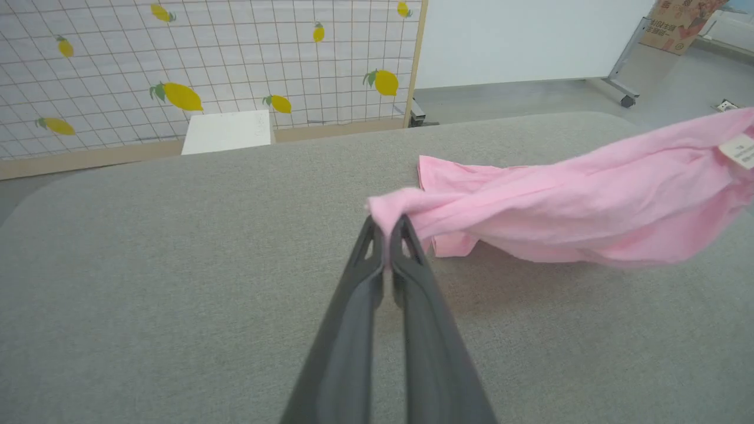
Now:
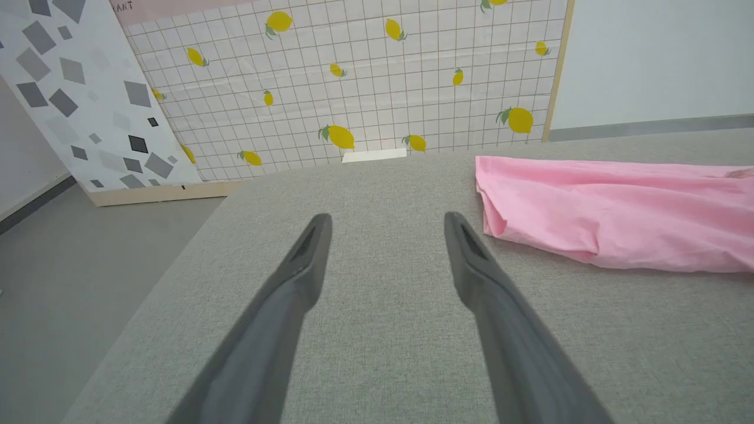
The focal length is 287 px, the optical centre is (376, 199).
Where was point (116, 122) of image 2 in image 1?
out of view
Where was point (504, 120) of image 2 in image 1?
[371, 82]
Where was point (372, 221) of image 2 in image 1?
[197, 257]
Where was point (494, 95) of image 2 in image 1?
[359, 56]
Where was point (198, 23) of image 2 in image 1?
out of view
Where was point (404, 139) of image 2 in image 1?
[265, 99]
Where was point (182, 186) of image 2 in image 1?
out of view
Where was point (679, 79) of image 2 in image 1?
[520, 46]
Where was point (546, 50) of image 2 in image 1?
[408, 12]
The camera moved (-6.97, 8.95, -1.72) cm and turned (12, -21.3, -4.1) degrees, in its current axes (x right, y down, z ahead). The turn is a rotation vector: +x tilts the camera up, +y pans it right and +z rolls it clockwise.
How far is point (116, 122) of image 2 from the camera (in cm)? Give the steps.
In image 1: out of view, so can't triangulate
Depth ~ 96.4 cm
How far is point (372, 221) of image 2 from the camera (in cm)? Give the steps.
In image 1: (197, 257)
Lens distortion: small
With the camera's turn undone = (197, 257) rotated by (-12, 21.3, 4.1) degrees = (311, 302)
Parallax in y = 302 - 221 = 81 px
Pixels from centre = 302 - 199 = 103 px
Depth = (focal length * move down - pixels from centre * move ahead) / parallax = (287 * 8.95 - 103 * (-1.72)) / 81 = (2568.65 - (-177.16)) / 81 = 2745.81 / 81 = 33.9 cm
